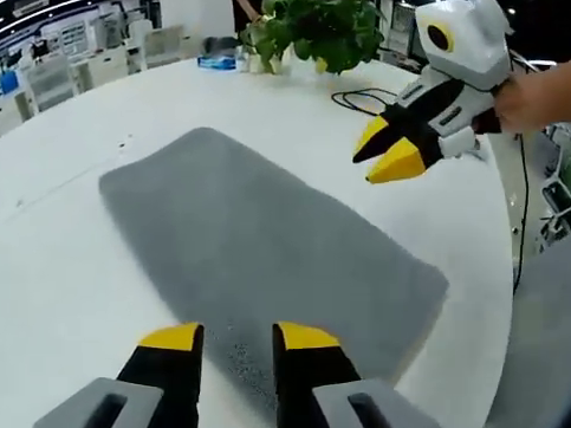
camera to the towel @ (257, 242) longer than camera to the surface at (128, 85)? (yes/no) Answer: no
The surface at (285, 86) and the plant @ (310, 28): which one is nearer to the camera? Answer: plant @ (310, 28)
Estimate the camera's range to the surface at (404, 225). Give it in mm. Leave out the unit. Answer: 271
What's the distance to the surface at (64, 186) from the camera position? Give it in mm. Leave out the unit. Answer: 252
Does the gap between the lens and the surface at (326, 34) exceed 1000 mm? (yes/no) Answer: no
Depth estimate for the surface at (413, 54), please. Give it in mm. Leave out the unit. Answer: 4702
